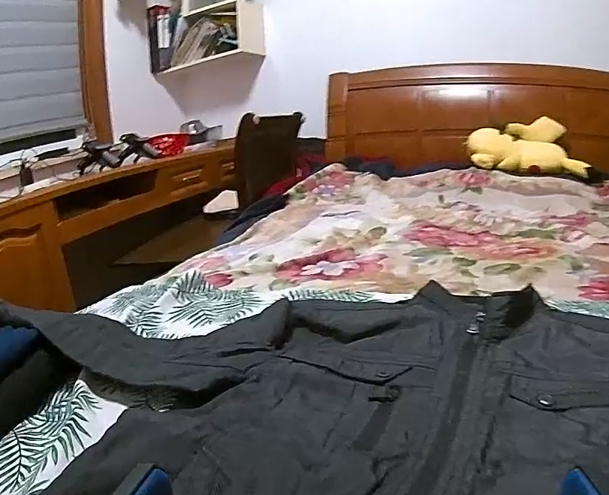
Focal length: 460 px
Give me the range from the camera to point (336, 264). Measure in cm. 84.6cm
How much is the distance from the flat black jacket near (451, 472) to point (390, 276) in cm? 49.2cm
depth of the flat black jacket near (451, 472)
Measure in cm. 27.4cm
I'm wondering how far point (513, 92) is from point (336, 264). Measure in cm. 124.3cm
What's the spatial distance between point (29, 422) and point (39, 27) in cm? 170.3cm
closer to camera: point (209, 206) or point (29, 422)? Point (29, 422)
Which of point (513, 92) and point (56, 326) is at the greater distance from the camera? Point (513, 92)
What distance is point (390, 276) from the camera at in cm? 75.3cm
